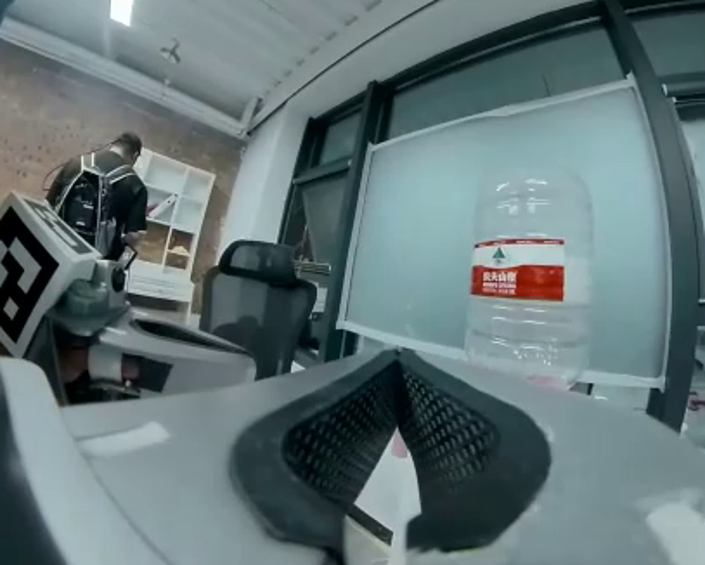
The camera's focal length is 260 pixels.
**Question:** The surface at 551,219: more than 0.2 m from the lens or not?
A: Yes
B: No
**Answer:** A

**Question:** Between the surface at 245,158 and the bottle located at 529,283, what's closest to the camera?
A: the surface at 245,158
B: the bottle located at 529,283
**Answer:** B

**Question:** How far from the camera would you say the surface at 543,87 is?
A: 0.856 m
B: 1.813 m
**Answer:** A

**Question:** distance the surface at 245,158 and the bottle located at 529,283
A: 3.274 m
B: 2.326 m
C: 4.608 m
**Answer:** A

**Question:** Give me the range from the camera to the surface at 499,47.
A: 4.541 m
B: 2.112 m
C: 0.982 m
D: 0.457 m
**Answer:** C

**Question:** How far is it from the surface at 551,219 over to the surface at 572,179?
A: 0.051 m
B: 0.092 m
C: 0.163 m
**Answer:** B

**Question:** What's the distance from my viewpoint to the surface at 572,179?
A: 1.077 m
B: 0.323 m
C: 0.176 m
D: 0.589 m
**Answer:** B

